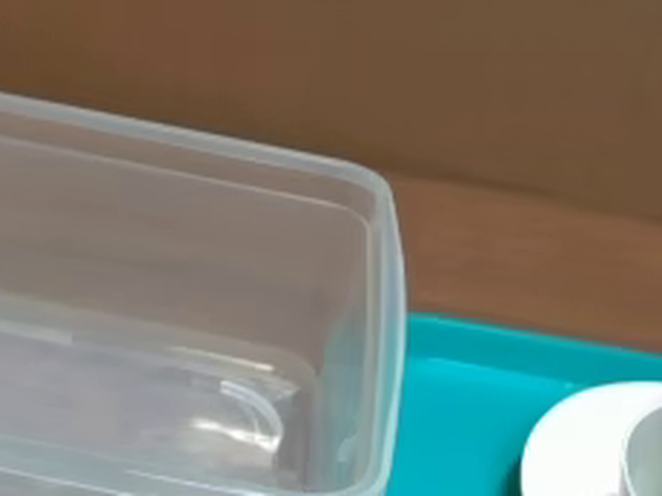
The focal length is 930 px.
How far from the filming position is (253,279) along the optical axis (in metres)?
0.371

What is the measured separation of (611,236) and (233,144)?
1.044ft

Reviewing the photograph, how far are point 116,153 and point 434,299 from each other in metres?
0.198

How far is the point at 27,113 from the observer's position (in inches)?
13.32

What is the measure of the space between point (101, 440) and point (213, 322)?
75 millimetres

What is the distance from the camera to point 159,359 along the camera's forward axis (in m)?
0.384

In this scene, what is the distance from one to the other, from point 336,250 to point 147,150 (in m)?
0.080

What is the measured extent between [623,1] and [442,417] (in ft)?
1.018

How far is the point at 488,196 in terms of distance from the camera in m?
0.600

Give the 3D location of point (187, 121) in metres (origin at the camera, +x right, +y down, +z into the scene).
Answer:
(-0.098, -0.085, 0.626)

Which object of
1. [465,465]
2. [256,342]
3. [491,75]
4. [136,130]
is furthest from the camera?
[491,75]

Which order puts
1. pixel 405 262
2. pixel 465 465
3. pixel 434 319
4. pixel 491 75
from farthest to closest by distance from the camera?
pixel 491 75
pixel 405 262
pixel 434 319
pixel 465 465

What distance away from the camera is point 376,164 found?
634 mm

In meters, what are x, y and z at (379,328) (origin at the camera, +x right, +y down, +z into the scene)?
(0.013, 0.022, 0.254)

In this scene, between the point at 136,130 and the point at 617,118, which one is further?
the point at 617,118

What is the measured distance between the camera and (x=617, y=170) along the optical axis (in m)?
0.627

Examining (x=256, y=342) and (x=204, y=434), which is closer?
(x=204, y=434)

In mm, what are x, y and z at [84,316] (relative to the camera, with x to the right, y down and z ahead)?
(-106, 29, 390)

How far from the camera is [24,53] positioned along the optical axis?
2.003 feet

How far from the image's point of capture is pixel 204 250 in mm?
370

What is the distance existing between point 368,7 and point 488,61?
8.3 cm

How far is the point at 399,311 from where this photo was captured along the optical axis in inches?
10.26

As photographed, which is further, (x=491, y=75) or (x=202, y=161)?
(x=491, y=75)
